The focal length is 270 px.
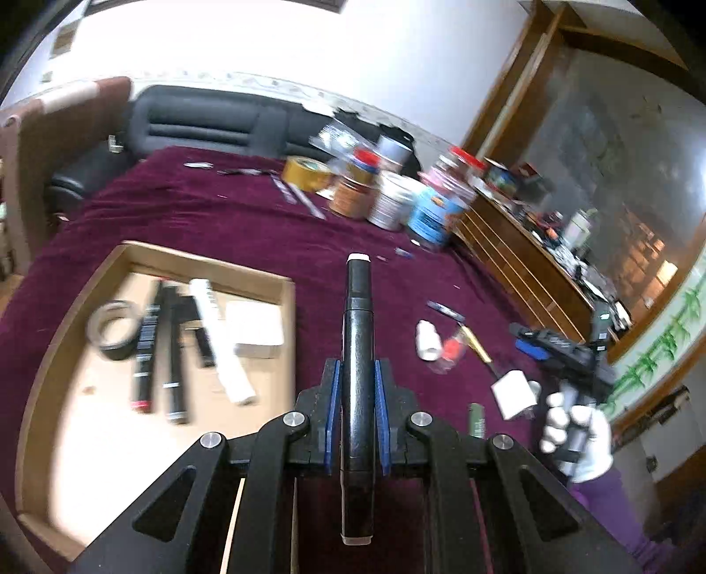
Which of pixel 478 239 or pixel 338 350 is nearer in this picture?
pixel 338 350

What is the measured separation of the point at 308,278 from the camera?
35.5 centimetres

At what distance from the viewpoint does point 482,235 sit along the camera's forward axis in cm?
126.5

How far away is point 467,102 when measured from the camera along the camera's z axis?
1429 millimetres

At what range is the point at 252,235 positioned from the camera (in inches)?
14.72

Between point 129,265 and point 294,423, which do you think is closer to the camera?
point 294,423

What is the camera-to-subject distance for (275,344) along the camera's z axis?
235 mm

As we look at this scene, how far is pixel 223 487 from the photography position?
52 millimetres

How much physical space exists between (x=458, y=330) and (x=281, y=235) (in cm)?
31.5

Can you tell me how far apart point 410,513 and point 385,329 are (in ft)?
0.732

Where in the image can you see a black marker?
(358, 353)

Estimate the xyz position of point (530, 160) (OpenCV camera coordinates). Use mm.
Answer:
(1042, -821, 1209)

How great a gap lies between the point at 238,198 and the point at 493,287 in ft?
1.784

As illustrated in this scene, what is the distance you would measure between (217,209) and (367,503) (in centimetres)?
43.9

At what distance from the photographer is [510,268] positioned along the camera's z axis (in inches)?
42.18

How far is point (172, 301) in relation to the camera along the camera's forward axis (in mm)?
222

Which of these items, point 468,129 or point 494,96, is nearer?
point 494,96

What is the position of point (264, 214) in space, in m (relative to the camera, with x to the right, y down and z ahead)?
(-0.152, -0.142, 0.426)
